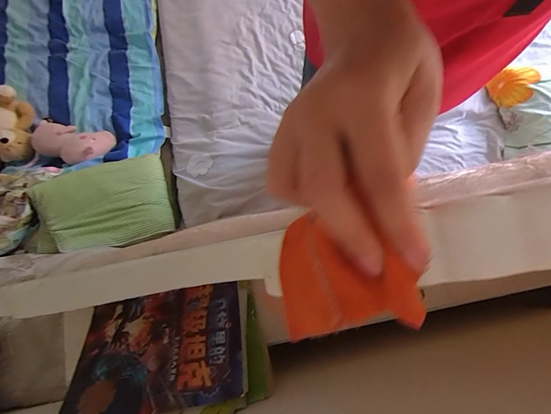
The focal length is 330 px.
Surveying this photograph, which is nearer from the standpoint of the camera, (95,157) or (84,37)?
(95,157)

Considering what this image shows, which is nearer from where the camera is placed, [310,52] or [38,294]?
[38,294]

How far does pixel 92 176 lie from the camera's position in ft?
3.35

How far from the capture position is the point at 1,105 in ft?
3.73

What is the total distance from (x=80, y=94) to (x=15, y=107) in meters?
0.21

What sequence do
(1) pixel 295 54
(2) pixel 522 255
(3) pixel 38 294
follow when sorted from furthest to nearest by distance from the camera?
(1) pixel 295 54 > (3) pixel 38 294 > (2) pixel 522 255

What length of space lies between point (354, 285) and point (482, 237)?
0.202ft

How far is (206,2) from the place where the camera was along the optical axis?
1244 millimetres

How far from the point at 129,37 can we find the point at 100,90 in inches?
9.21

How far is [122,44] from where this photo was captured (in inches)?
50.52

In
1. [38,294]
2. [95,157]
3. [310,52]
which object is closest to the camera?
[38,294]

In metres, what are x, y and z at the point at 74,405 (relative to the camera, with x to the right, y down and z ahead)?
(-0.229, 0.225, 0.378)

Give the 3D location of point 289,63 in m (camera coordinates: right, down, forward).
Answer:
(0.049, -0.513, 1.191)

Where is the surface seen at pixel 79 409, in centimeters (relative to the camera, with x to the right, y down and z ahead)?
(-21.9, 22.7, 37.3)

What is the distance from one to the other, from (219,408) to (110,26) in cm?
143.0

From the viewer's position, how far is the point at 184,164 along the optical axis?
43.37 inches

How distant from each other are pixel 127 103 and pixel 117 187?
46.8cm

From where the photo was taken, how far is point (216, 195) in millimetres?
1044

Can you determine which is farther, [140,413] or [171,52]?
[171,52]

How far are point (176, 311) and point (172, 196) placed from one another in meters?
0.76

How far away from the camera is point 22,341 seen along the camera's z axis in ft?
2.14

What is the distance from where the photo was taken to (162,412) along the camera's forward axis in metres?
0.36

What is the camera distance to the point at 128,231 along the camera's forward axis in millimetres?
976
